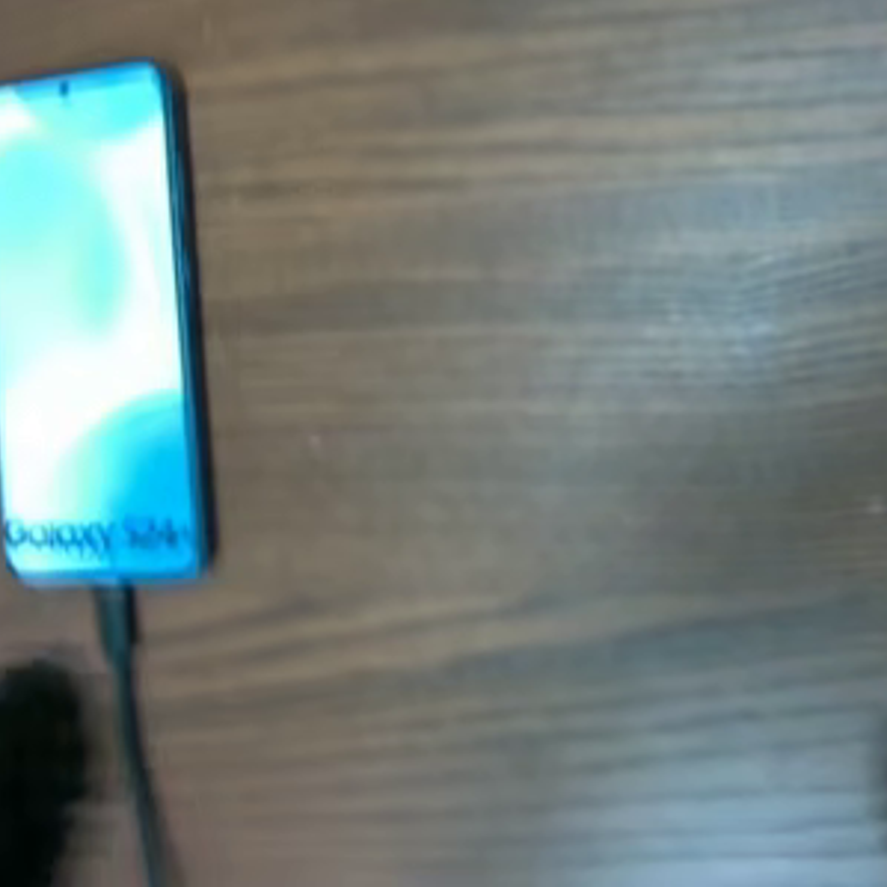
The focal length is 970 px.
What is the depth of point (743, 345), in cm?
25.6
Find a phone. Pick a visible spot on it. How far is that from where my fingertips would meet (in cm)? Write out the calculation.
Where the fingertips would meet: at (517, 701), depth ≈ 9.5 cm
Phone: at (90, 327), depth ≈ 30.2 cm
Ahead = object depth − fingertip depth = 30.2 − 9.5 = 20.7 cm
Right of the fingertips ≈ -13.5 cm
Down from the fingertips ≈ -4.1 cm
Straight-line distance = √(ahead² + right² + down²) = √(20.7² + (-13.5)² + (-4.1)²) = 25.1 cm
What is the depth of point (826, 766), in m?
0.25
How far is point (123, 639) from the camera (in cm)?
30.5
